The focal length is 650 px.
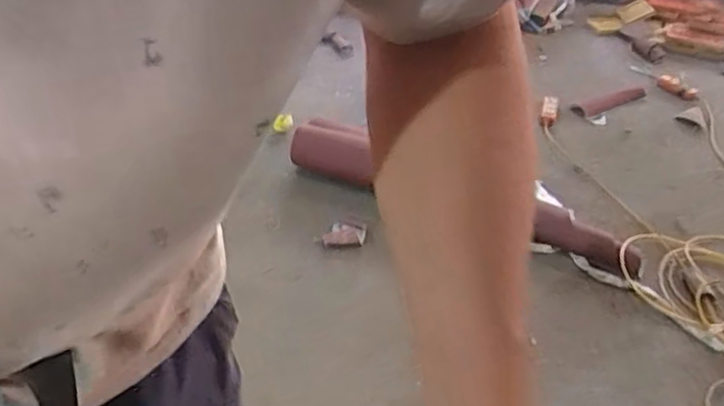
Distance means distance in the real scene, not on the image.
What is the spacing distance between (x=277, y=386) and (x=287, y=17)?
125.2 cm

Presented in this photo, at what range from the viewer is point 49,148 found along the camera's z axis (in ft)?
0.809

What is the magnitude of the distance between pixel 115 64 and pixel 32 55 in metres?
0.030

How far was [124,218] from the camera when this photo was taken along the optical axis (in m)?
0.301

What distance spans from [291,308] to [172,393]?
110.2 cm

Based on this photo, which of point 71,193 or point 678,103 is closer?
point 71,193

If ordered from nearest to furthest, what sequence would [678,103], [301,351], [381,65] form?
[381,65], [301,351], [678,103]

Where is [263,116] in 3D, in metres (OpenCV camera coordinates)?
(-0.048, -0.042, 0.314)

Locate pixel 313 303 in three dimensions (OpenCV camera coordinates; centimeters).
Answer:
(-12.5, 25.9, 167.5)

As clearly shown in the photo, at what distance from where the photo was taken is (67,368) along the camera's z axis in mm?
424

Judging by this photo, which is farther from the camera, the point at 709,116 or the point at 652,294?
the point at 709,116

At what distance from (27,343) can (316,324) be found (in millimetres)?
1301

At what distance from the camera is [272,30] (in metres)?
0.277

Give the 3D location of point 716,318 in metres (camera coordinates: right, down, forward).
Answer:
(0.936, 0.305, 1.716)

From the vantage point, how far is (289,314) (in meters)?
1.619

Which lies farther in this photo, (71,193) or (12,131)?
(71,193)

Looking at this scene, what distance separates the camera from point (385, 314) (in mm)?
1656

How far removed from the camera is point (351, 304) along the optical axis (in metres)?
1.683

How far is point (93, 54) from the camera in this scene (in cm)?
23.9

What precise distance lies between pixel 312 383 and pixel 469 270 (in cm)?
119.7

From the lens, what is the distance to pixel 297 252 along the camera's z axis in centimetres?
180.4

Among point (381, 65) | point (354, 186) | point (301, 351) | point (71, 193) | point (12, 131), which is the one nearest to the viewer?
point (12, 131)

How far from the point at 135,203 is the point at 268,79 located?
0.084m
